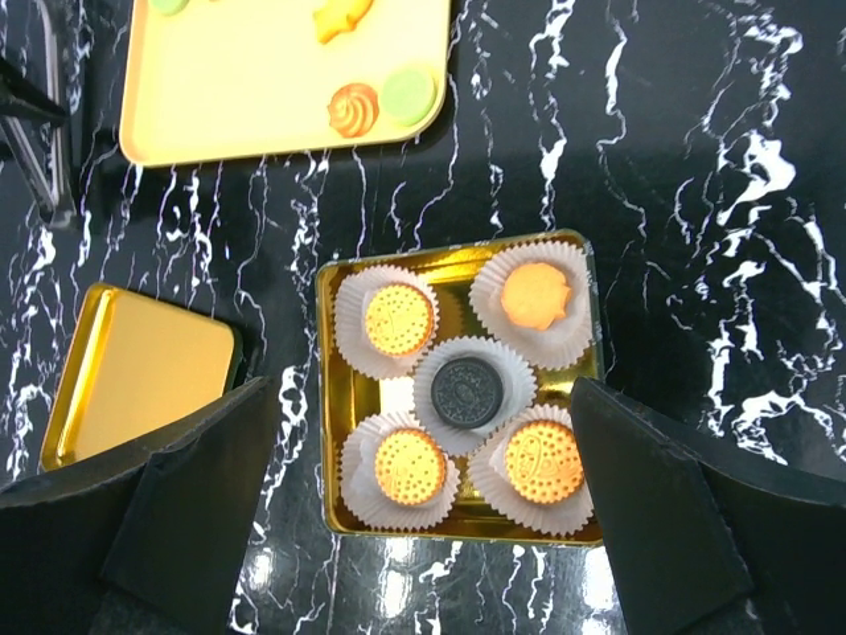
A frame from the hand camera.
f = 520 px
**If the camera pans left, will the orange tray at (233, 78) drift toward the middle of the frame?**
yes

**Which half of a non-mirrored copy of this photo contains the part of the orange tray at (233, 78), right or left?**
left

